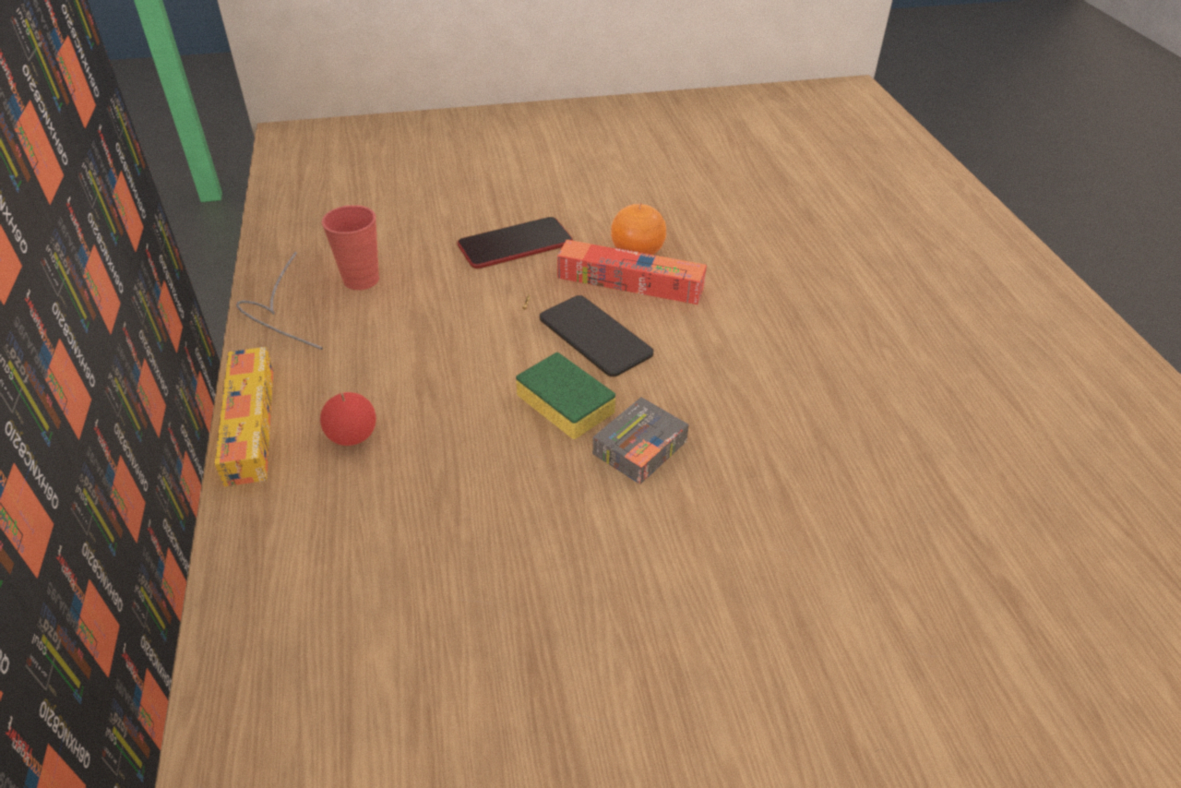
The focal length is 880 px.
- camera depth of the sponge seen at (566, 395): 39.4 inches.
- the spot at pixel (530, 33) camera distance: 60.7 inches.
- estimated depth of the box seen at (639, 439): 37.6 inches.
- which nearer the spot at pixel (215, 370) or the spot at pixel (224, 496): The spot at pixel (224, 496).
- 3D dist the spot at pixel (215, 370) to the sponge seen at (566, 395): 45.1 inches.
